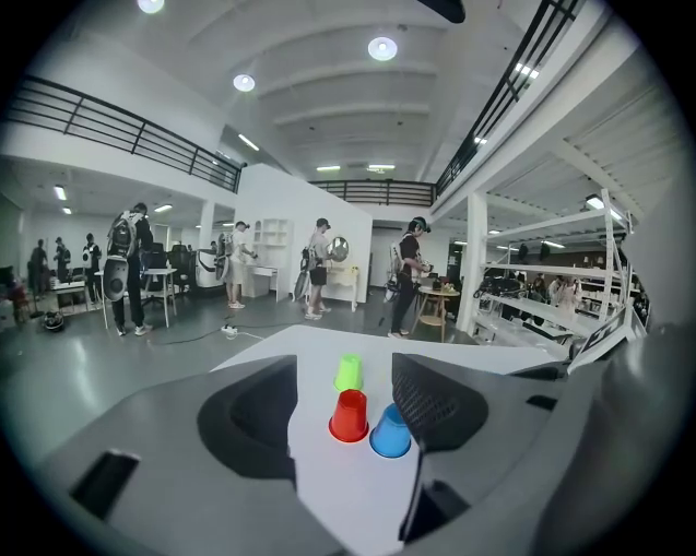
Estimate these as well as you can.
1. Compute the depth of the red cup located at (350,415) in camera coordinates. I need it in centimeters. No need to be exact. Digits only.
22
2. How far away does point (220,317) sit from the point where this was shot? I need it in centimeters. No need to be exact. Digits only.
225
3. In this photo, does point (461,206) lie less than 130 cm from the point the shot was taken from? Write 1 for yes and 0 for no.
0
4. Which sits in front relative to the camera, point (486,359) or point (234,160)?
point (486,359)
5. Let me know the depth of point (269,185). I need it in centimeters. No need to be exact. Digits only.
371
